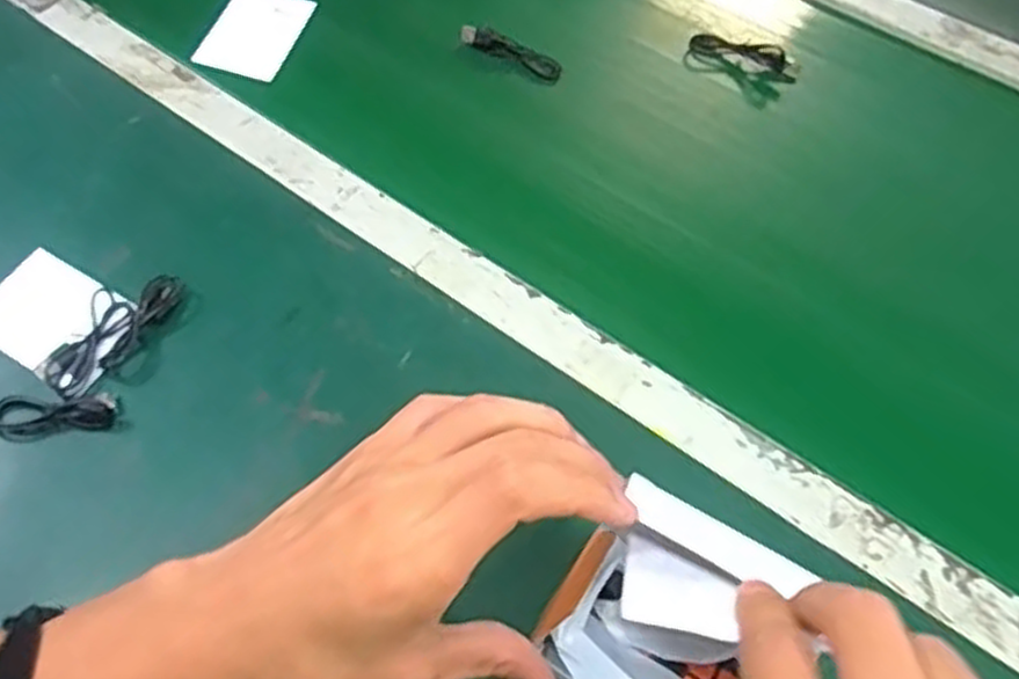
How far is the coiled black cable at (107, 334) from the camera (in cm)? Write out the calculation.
Opposite edges: (54, 393), (179, 279)
Real size ≈ 10.7 cm
Size in the image = √((179 - 54)² + (393 - 279)²) = 169 px
Focal length ≈ 880 px
Distance from the camera = focal length · real size / size in the image = 880 · 10.7 / 169 = 55.7 cm
